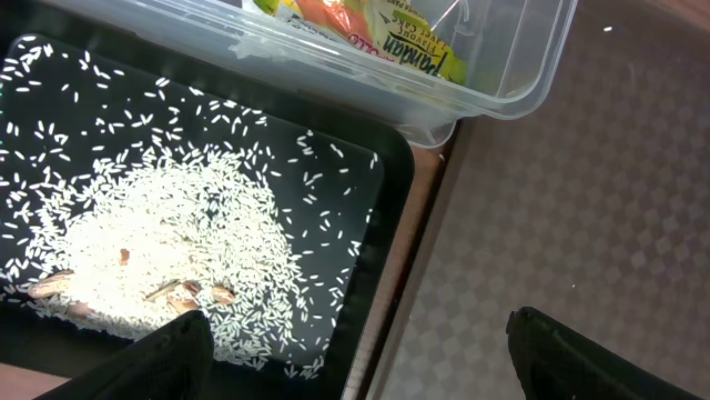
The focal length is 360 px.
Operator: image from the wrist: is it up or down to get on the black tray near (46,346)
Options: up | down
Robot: down
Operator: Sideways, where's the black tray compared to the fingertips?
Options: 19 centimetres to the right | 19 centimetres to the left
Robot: 19 centimetres to the left
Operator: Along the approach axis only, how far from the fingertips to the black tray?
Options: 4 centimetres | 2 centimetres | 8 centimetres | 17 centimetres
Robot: 8 centimetres
